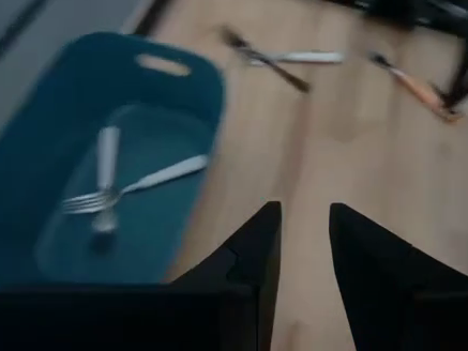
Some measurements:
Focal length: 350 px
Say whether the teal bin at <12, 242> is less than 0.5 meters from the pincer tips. yes
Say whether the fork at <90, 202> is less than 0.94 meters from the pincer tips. yes
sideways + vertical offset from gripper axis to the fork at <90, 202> 0.236 meters left and 0.130 meters down
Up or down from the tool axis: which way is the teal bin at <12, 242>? down
